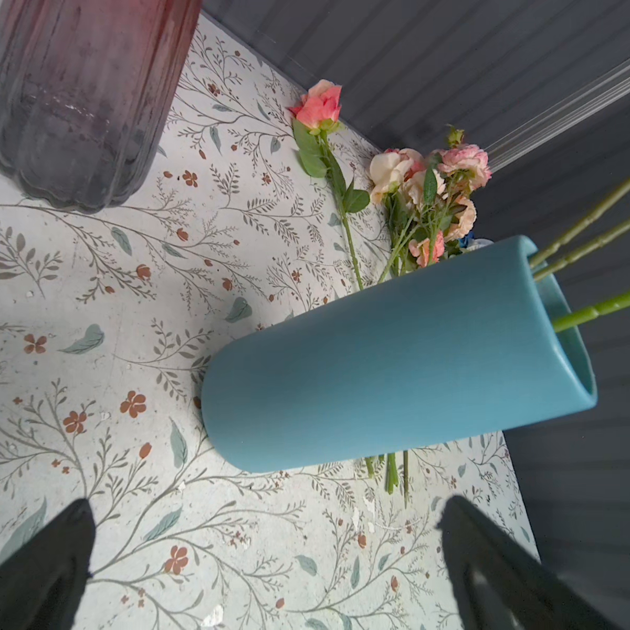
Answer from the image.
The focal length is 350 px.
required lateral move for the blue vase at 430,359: right
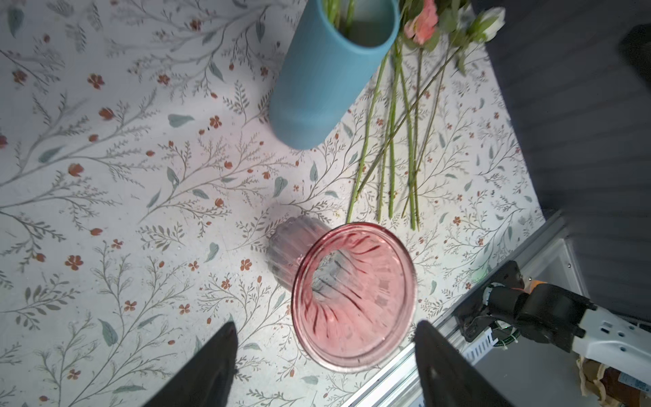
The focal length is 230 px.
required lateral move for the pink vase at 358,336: right
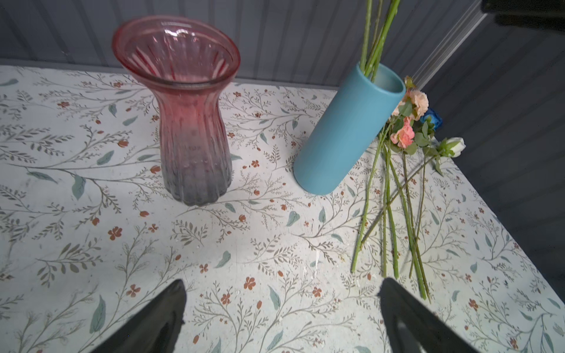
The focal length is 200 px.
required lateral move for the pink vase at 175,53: left
